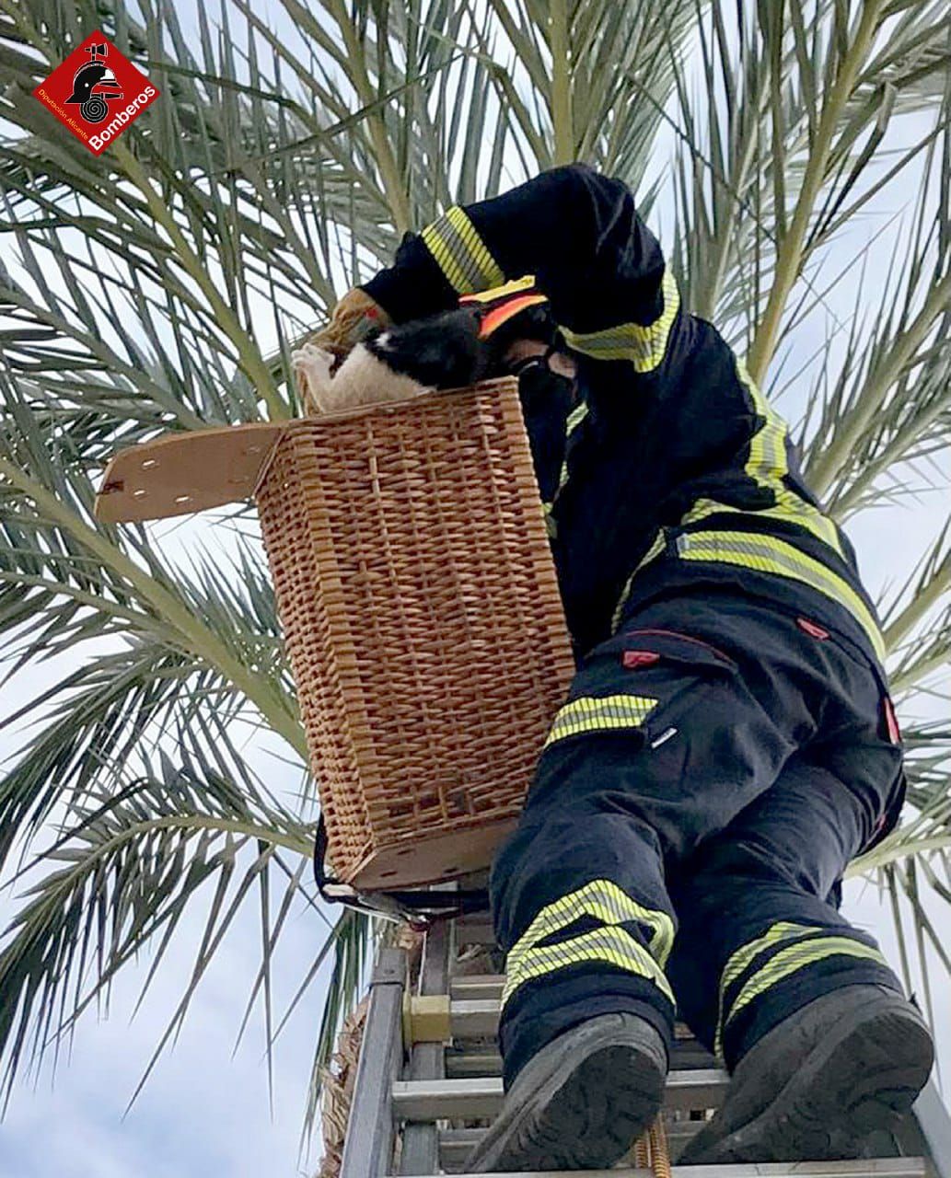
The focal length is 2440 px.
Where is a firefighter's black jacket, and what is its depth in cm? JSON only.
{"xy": [640, 415], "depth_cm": 314.8}
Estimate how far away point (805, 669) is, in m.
2.882
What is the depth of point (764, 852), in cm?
287.5
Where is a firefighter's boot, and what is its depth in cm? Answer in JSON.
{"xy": [820, 1081], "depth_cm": 246.4}
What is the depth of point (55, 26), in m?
4.186
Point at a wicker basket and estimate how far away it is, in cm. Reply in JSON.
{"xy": [419, 626], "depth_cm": 301.7}
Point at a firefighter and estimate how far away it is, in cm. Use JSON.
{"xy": [673, 716], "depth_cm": 276.9}
